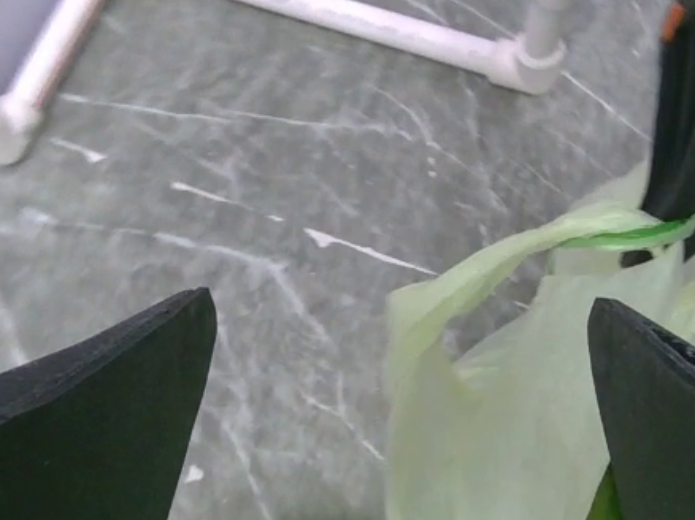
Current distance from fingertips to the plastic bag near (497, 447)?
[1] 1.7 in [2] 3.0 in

[2]

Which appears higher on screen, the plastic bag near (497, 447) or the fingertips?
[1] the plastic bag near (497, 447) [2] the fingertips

[2]

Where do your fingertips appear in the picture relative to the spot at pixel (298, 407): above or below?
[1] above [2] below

[1]

